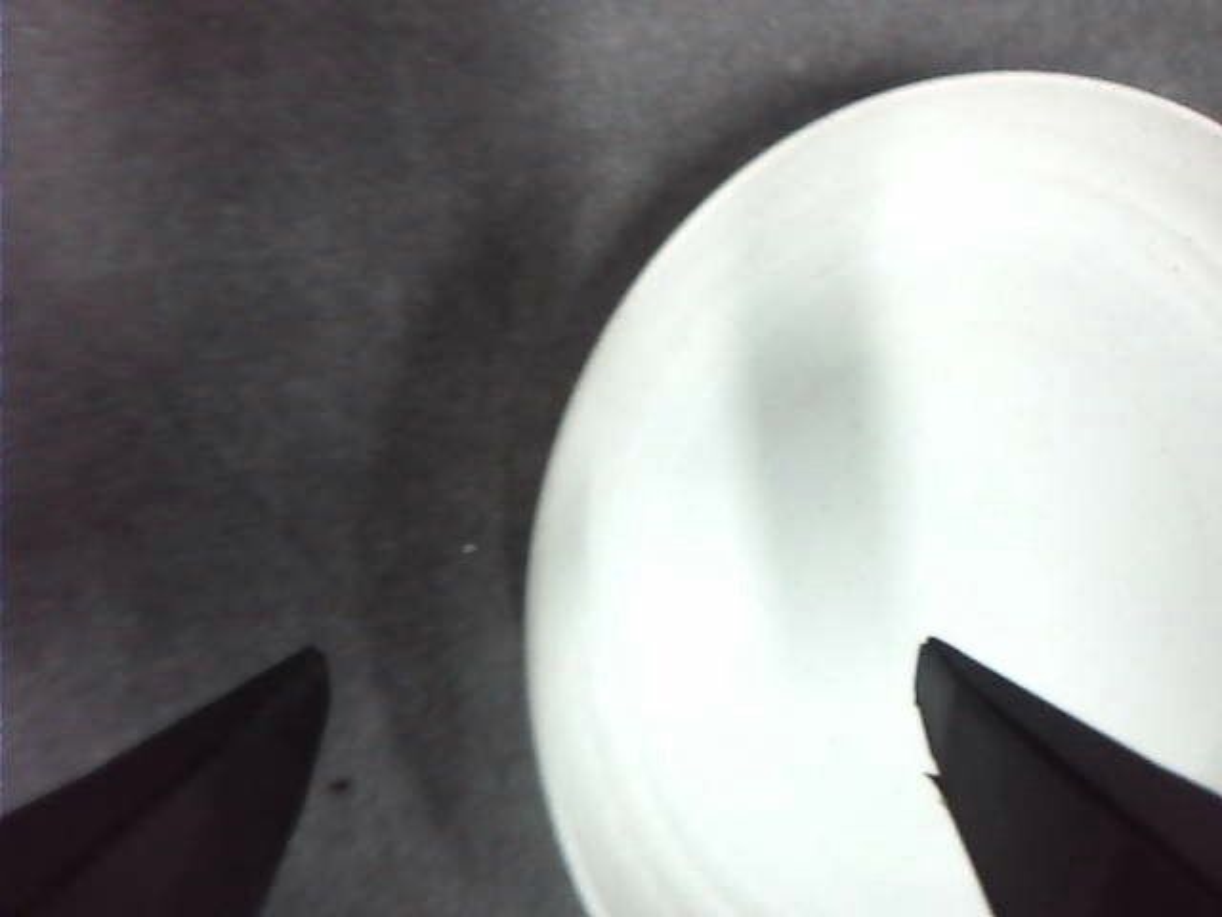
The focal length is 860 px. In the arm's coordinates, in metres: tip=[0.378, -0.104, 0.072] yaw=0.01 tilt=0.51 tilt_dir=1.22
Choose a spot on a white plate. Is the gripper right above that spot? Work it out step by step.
White plate: at (902, 400)
Where the gripper would land: (596, 647)
Gap right in the picture: about 0.065 m
Gap up in the picture: about 0.047 m
Picture right, in the arm's axes = (cos(yaw), sin(yaw)) = (cos(0.01), sin(0.01)) = (1.000, 0.010)
Picture up, in the arm's axes = (-sin(yaw), cos(yaw)) = (-0.010, 1.000)
Move = gap right * picture right + gap up * picture up = 0.065 * (1.000, 0.010) + 0.047 * (-0.010, 1.000) = (0.065, 0.048) m
Goal = tip + move = (0.378, -0.104) + (0.065, 0.048) = (0.443, -0.056) m
Length of the move = sqrt(0.065^2 + 0.048^2) = 0.081 m
Lined up (within 0.02 m)? 0.081 >= 0.02, so no
